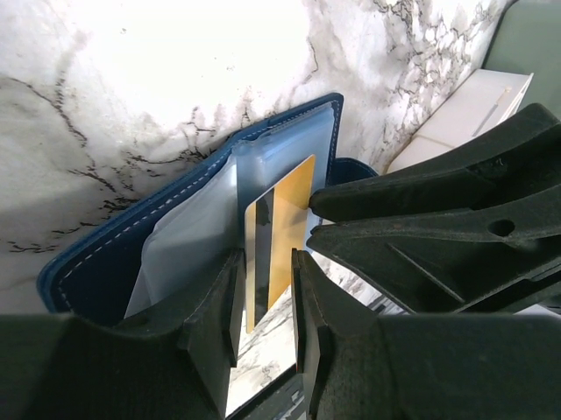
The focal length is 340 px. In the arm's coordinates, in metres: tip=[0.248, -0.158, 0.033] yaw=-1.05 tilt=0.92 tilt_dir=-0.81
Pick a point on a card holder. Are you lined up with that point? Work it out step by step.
Card holder: pixel (90, 279)
Spot straight below the gripper: (254, 250)
Offset right in the image: about -0.061 m
Offset up in the image: about 0.030 m, after correcting for the viewing angle (in raw pixels, the point is below the landing spot)
Image right, in the arm's axes = (cos(yaw), sin(yaw)) = (cos(-1.05), sin(-1.05)) = (0.498, -0.867)
Image up, in the arm's axes = (-sin(yaw), cos(yaw)) = (0.867, 0.498)
Move = offset right * image right + offset up * image up = -0.061 * (0.498, -0.867) + 0.030 * (0.867, 0.498) = (-0.004, 0.068) m
Goal = tip + move = (0.248, -0.158) + (-0.004, 0.068) = (0.244, -0.090) m
Length of the move = sqrt((-0.004)^2 + 0.068^2) = 0.068 m
Lined up (within 0.02 m)? 0.068 >= 0.02, so no
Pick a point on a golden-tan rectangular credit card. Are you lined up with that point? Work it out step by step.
Golden-tan rectangular credit card: pixel (277, 216)
Spot straight below the gripper: (254, 250)
Offset right in the image: about 0.016 m
Offset up in the image: about 0.008 m
Image right, in the arm's axes = (cos(yaw), sin(yaw)) = (cos(-1.05), sin(-1.05)) = (0.498, -0.867)
Image up, in the arm's axes = (-sin(yaw), cos(yaw)) = (0.867, 0.498)
Move = offset right * image right + offset up * image up = 0.016 * (0.498, -0.867) + 0.008 * (0.867, 0.498) = (0.015, -0.010) m
Goal = tip + move = (0.248, -0.158) + (0.015, -0.010) = (0.263, -0.168) m
Length of the move = sqrt(0.015^2 + (-0.010)^2) = 0.018 m
Lined up (within 0.02 m)? 0.018 < 0.02, so yes
